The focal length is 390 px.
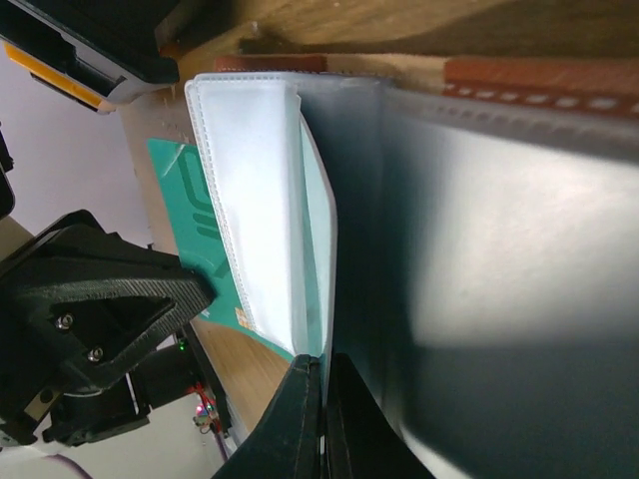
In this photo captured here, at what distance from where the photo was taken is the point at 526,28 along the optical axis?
0.157 feet

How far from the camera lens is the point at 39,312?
15.6 centimetres

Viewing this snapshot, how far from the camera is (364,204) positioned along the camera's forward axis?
0.086 meters

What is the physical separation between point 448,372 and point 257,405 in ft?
0.681

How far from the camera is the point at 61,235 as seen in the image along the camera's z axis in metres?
0.177

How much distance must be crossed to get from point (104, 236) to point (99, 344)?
0.049m

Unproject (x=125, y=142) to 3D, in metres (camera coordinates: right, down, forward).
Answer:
(-0.310, -0.157, 0.614)

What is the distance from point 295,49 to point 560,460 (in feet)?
0.327

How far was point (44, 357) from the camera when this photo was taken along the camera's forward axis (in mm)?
170

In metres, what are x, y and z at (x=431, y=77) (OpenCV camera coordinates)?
(0.018, -0.026, 0.062)

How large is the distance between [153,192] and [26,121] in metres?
0.268

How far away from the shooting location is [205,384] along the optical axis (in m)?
0.444

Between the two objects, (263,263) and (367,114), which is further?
(263,263)

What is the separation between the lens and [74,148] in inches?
23.06

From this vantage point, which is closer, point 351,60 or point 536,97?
point 536,97

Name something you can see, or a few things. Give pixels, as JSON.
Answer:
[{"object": "clear pocket sheet", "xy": [262, 190]}]

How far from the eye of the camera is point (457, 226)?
0.066 metres

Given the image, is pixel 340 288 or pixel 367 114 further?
pixel 340 288
